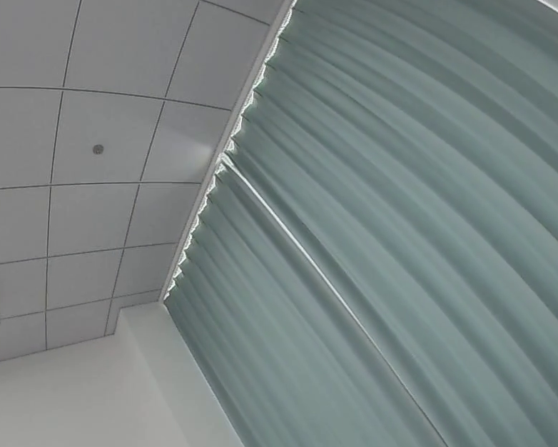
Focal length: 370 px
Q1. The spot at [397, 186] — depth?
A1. Approximately 182.4 centimeters

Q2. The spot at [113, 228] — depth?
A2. Approximately 257.7 centimeters

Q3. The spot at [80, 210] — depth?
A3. Approximately 230.2 centimeters

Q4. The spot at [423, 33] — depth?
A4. Approximately 170.8 centimeters

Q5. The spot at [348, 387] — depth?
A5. Approximately 200.3 centimeters

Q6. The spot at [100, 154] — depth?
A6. Approximately 216.2 centimeters

